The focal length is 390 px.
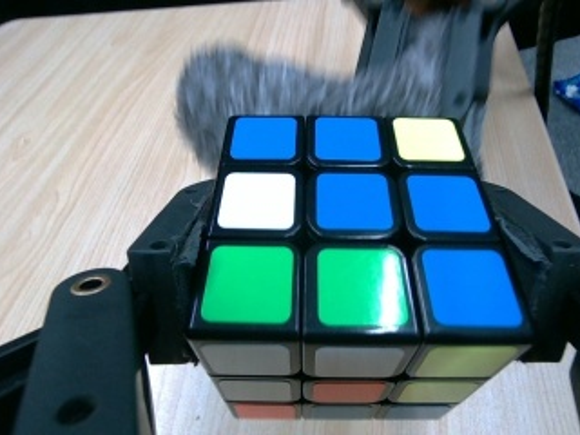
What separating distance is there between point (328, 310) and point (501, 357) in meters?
0.032

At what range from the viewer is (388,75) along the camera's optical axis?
11.3 cm

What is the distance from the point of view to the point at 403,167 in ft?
0.275

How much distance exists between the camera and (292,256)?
2.89 inches

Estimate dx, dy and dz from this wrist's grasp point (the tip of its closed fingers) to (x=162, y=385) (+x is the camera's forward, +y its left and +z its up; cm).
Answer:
(9.0, 8.0, -8.2)

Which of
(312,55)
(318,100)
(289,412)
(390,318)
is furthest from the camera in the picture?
(312,55)

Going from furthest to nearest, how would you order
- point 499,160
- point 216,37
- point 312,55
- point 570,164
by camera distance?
point 570,164, point 216,37, point 312,55, point 499,160

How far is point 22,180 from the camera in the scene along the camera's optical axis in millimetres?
322

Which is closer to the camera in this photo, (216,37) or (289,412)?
(289,412)

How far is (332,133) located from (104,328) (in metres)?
0.060

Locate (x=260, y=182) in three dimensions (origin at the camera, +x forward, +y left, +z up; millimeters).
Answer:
(83, 6, 7)

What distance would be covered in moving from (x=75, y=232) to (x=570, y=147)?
4.404 ft

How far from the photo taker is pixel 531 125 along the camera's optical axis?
0.886 ft

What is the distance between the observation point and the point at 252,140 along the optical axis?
90 millimetres

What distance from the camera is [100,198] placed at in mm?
295

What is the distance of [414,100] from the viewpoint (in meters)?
0.111

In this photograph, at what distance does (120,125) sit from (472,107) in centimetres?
31.1

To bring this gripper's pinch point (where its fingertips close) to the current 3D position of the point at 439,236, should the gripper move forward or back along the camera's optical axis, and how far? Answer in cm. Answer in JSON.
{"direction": "back", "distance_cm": 3.8}

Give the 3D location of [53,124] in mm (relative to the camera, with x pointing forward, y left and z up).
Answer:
(365, 212, 84)

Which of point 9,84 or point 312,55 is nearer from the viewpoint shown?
point 312,55

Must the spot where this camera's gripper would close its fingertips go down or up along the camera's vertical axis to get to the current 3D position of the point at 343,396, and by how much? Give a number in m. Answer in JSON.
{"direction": "down", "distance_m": 0.037}

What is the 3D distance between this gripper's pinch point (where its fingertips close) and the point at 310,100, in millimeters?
41

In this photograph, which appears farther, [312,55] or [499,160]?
[312,55]

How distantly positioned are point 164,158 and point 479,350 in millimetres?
287

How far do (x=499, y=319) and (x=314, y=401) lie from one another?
4.7 centimetres

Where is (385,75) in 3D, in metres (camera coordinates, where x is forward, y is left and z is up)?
(0.114, -0.028, 0.042)

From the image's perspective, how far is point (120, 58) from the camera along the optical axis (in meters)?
0.425
